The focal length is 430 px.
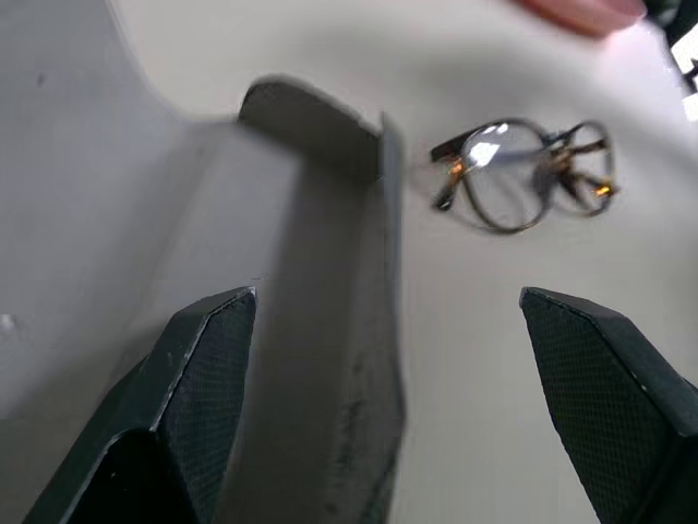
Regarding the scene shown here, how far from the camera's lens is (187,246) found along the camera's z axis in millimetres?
123

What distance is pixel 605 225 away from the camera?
21.6 cm

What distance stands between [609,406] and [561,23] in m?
0.43

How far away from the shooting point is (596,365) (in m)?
0.07

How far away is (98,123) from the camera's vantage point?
13.6 cm

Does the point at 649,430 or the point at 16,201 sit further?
the point at 16,201

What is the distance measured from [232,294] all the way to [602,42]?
0.48 meters

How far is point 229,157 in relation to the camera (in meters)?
0.15

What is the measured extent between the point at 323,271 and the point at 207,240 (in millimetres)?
36

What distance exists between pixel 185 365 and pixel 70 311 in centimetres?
5.6

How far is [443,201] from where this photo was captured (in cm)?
17.9

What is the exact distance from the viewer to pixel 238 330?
9.3 centimetres

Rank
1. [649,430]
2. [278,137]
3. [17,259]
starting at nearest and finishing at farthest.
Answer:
[649,430] → [17,259] → [278,137]

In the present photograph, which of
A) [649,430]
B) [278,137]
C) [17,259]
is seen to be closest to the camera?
[649,430]

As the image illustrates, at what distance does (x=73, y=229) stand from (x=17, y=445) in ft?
0.18

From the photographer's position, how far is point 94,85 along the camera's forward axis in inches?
5.66

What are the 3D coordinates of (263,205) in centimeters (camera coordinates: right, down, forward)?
(-2.8, -2.0, 14.2)

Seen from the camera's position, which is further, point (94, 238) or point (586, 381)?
point (94, 238)

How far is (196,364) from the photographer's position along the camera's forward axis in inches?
2.65

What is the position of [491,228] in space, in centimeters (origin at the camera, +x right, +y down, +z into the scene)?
(6.1, -1.6, 18.2)

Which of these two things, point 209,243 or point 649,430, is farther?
point 209,243

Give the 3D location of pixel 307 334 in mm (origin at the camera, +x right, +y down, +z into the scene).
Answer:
(-12, 19, 121)

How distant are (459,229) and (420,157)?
1.57 inches
